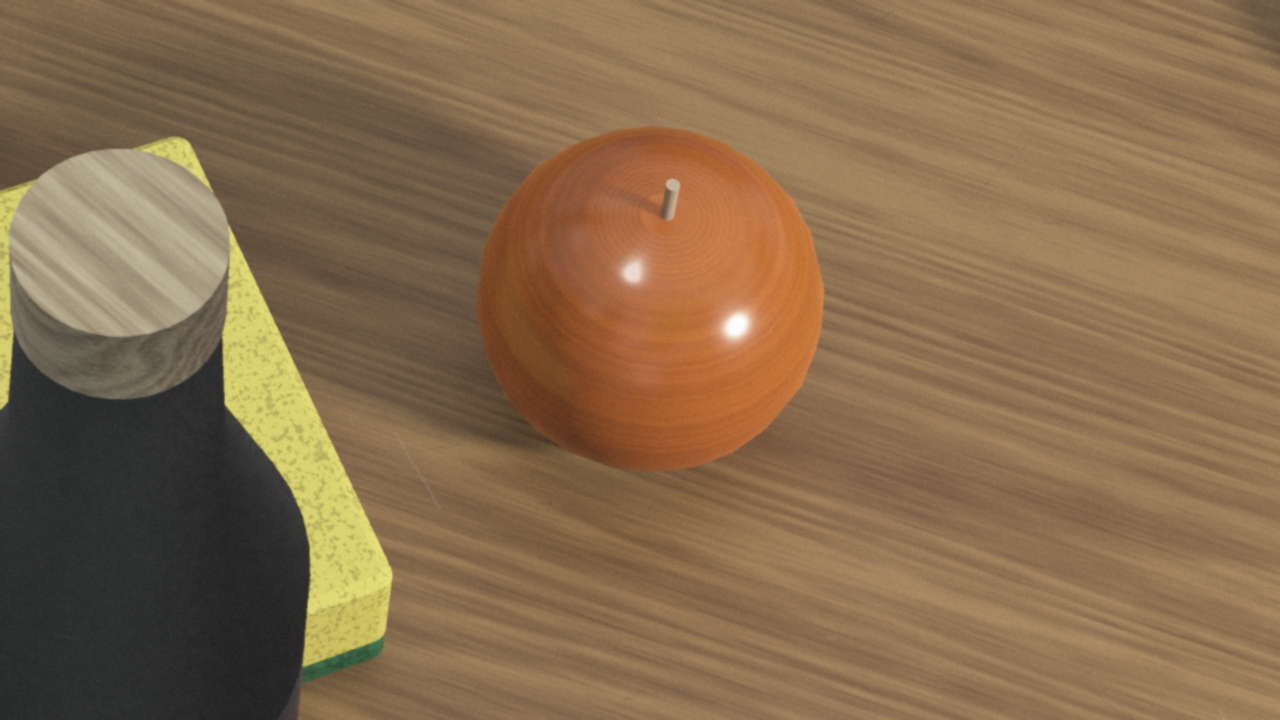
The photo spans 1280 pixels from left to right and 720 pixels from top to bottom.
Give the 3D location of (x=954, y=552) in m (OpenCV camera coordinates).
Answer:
(0.059, 0.036, 0.914)

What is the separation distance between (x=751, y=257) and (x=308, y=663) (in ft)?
0.357

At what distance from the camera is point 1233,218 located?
958 millimetres

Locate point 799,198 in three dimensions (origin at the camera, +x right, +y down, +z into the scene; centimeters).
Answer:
(3.1, -3.2, 95.0)

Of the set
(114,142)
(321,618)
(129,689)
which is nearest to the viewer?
(129,689)

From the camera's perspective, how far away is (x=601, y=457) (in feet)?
2.923

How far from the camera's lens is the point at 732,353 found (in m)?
0.874

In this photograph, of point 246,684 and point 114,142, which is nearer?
point 246,684

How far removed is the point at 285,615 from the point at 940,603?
0.207 m

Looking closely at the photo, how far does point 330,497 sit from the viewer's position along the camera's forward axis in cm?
87.1

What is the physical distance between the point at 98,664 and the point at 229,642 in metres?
0.020

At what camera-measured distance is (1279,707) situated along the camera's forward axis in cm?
90.4

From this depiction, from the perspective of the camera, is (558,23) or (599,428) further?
(558,23)

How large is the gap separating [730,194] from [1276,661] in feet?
0.450

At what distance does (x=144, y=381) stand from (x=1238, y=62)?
371mm

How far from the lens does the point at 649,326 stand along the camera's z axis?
869 mm

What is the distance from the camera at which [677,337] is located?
34.25 inches

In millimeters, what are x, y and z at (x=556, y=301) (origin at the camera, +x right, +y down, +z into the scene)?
(-15, -11, 874)

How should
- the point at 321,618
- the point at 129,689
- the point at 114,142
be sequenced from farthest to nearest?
the point at 114,142 > the point at 321,618 > the point at 129,689

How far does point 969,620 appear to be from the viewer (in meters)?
0.907

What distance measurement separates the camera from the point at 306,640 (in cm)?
87.0

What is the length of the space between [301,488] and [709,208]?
0.293 feet
